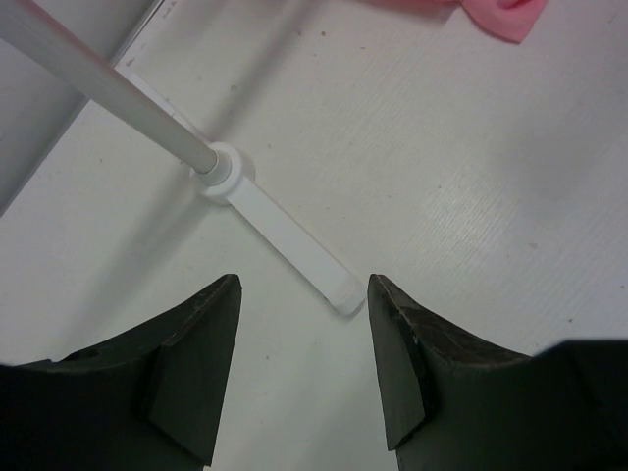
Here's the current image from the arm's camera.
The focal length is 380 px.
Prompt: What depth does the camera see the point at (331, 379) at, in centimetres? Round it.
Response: 33 centimeters

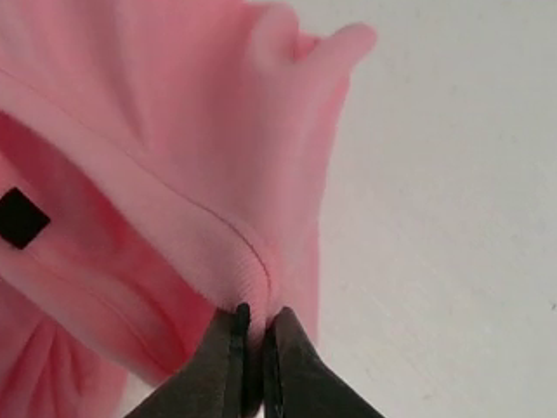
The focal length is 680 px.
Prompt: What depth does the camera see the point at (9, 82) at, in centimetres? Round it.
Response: 21 centimeters

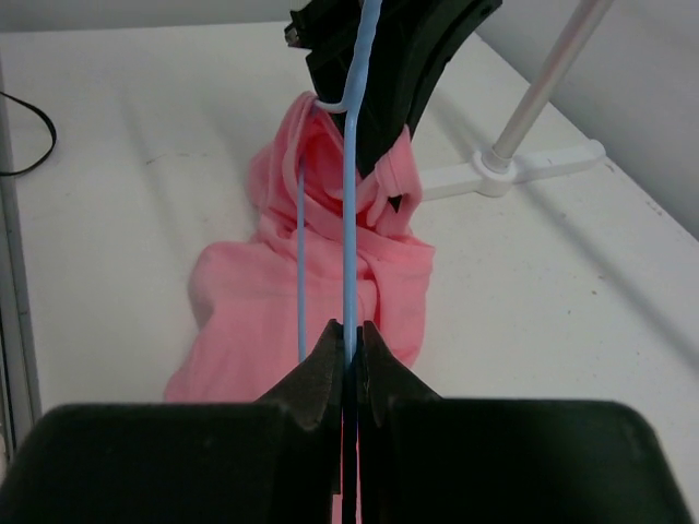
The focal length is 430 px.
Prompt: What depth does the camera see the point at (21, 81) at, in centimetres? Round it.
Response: 47 centimeters

